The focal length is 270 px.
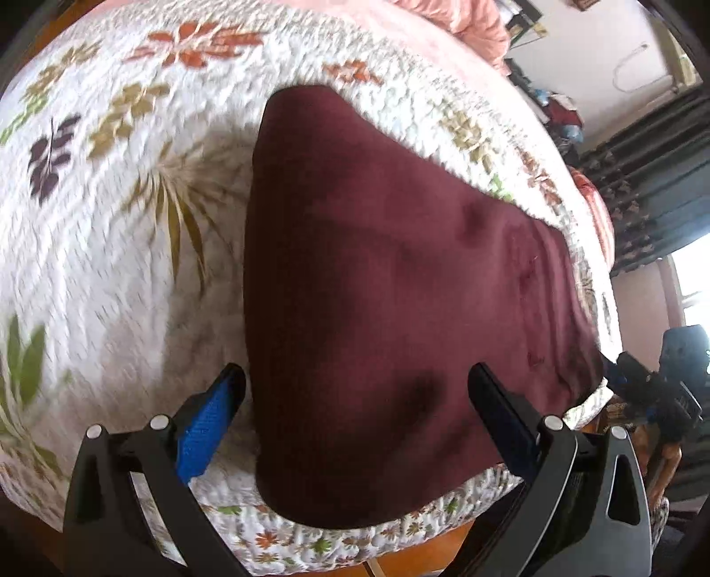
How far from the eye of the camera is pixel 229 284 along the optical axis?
141mm

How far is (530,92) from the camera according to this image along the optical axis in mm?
1203

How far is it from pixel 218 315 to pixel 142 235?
69mm

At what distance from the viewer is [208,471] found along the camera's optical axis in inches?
4.11

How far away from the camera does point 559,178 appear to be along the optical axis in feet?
1.817

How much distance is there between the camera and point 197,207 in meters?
0.140

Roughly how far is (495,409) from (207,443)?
103mm

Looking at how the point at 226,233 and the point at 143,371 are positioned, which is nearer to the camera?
the point at 143,371

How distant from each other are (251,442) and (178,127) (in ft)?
0.709

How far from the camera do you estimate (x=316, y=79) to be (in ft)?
0.726

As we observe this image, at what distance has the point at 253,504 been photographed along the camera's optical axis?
0.353 feet

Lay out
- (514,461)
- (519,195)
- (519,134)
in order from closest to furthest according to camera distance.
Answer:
(514,461)
(519,195)
(519,134)

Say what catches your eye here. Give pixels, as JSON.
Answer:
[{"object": "pants", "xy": [400, 311]}, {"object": "leaf-patterned quilt", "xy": [111, 266]}]

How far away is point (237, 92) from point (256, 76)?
0.129ft

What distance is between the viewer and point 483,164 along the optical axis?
0.322 meters

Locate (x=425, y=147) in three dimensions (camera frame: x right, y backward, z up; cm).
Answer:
(7.5, -26.3, 15.9)

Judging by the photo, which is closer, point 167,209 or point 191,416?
point 191,416

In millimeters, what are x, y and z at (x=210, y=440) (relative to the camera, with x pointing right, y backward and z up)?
(-51, -75, -51)
